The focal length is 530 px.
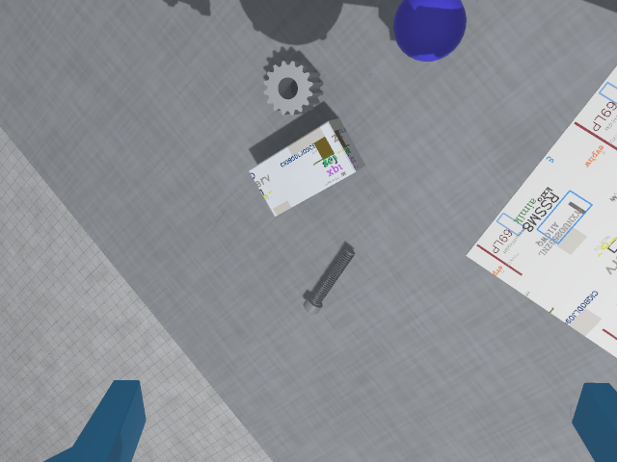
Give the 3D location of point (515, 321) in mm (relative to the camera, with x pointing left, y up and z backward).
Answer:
(-134, -59, -344)

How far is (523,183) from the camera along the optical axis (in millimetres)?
320

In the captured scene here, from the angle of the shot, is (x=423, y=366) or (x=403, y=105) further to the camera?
(x=423, y=366)

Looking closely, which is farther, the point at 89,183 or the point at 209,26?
the point at 89,183

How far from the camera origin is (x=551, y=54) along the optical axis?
0.298 m

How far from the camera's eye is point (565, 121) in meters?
0.304

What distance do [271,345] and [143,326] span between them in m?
1.350

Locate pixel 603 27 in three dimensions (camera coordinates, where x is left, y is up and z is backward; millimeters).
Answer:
(-159, 110, -287)

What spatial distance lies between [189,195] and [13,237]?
1590mm

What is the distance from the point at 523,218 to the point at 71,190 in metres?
0.343

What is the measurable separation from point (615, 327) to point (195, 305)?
295 millimetres

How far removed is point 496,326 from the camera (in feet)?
1.144

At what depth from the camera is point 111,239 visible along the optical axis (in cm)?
43.3

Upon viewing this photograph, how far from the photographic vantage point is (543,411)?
0.354 m

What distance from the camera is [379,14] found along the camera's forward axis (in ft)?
1.055

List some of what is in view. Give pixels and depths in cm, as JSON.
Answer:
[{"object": "bolt", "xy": [329, 281], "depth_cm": 36.9}, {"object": "ball", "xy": [429, 28], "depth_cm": 27.8}, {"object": "box", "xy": [307, 166], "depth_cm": 33.4}, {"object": "gear", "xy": [283, 89], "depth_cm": 34.0}]

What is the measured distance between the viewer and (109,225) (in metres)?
0.430

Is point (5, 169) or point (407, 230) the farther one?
point (5, 169)
